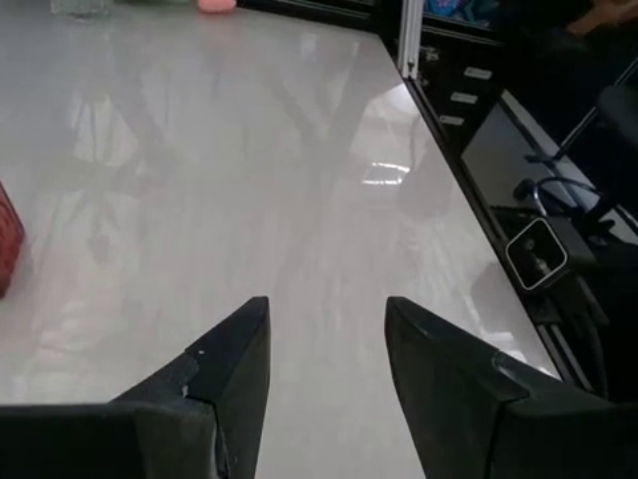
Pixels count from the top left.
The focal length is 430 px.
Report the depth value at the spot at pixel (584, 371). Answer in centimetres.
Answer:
31.0 cm
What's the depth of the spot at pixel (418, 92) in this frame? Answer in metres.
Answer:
0.532 m
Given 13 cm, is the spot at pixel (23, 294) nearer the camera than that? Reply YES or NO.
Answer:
NO
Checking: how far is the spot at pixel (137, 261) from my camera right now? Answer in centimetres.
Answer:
26.6 cm
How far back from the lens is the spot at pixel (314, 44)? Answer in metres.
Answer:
0.541 m
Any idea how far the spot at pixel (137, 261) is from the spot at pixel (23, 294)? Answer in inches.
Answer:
2.6 in
